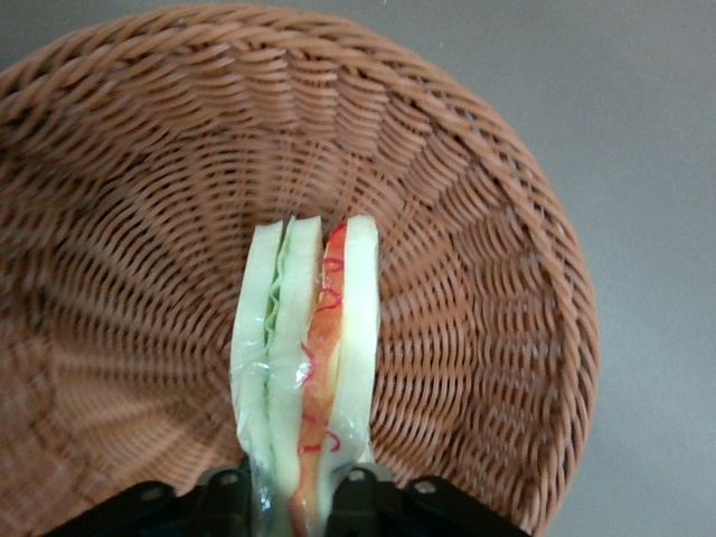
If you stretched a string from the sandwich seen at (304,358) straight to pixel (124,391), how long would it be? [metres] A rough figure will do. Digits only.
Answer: 0.14
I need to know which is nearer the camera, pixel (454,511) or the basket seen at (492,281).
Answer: pixel (454,511)
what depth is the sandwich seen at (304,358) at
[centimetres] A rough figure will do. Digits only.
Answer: 13
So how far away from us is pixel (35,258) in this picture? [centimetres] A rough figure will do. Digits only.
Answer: 20
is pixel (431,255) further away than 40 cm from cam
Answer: Nope
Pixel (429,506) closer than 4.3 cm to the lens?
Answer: Nope
